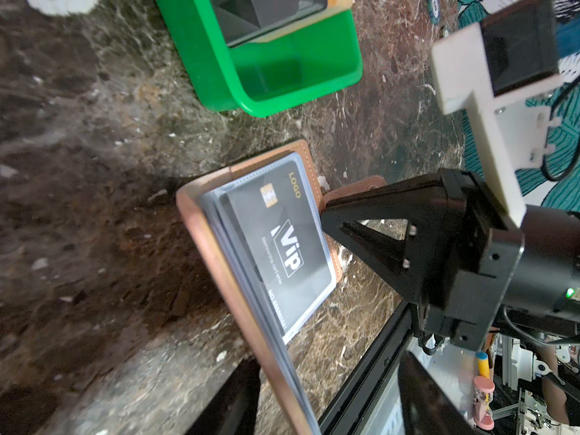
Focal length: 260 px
> Euclidean distance, fingertips → the blue plug seen at (577,29)? Measure in centimetres. Format: JSON
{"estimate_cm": 16.0}
> if the hand moves 8 centimeters straight ahead, does it still fall short of the green light seen at (570,292)
Format: JSON
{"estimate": false}
> Does the green light seen at (570,292) lie on the left-hand or right-hand side of the gripper? Format: JSON
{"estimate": "right"}
